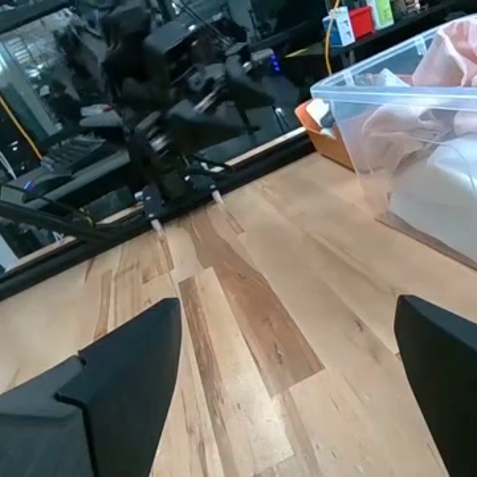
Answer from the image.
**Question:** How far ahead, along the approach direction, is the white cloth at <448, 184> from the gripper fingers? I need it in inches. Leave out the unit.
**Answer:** 8.2

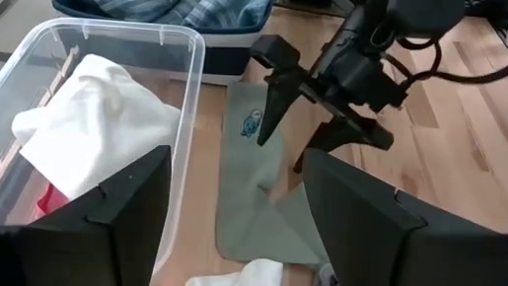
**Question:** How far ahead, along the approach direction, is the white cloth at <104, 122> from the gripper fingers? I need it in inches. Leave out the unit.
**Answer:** 5.8

